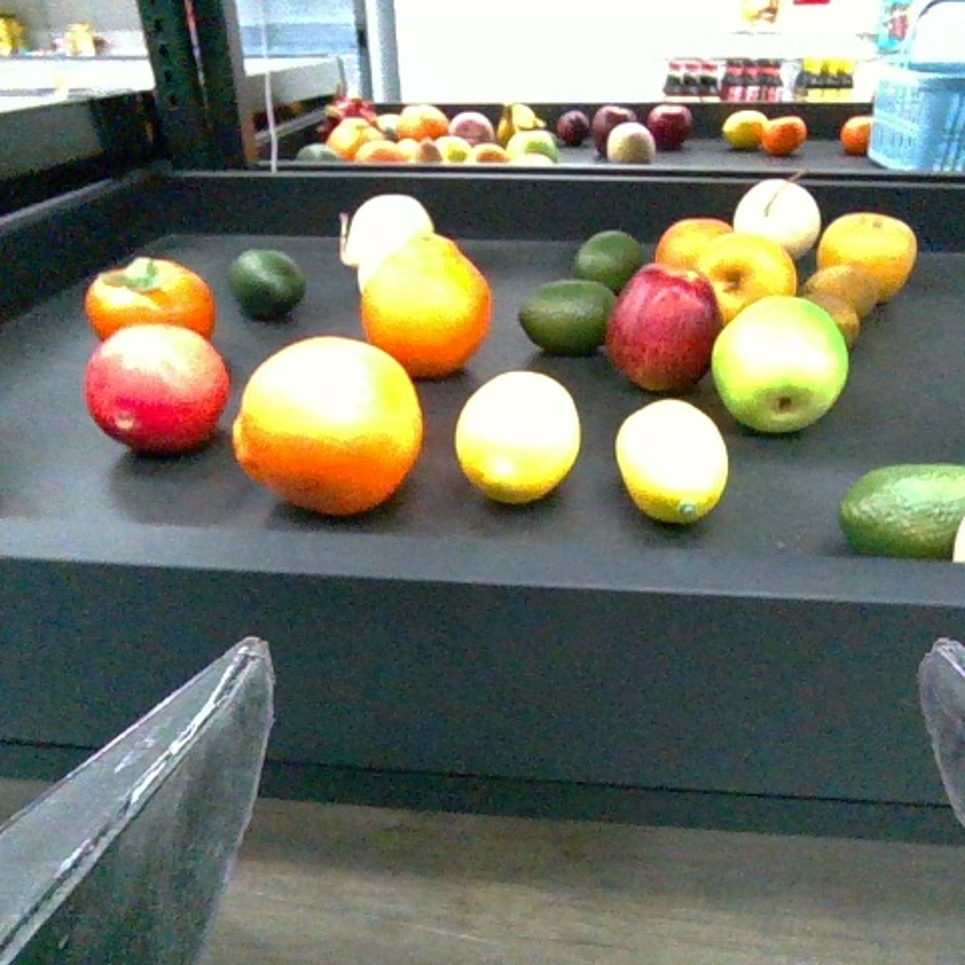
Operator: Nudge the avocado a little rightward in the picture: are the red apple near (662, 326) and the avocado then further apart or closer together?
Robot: Further apart
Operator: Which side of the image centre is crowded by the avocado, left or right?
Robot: Right
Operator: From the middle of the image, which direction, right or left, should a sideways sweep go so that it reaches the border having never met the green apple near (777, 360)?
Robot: Left
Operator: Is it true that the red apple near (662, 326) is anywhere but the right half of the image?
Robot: No
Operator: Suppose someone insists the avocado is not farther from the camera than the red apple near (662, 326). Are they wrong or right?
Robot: Right
